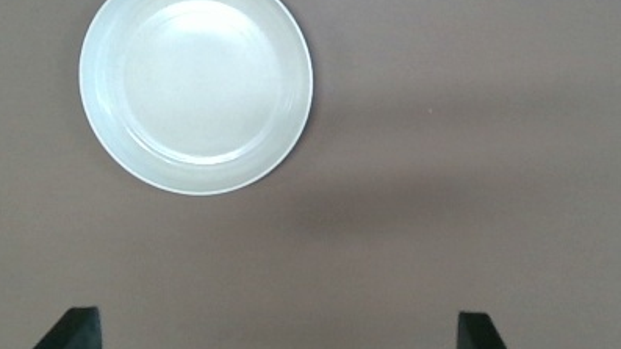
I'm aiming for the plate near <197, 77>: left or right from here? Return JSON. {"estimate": "left"}
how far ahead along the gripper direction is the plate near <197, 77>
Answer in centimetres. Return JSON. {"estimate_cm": 37.7}
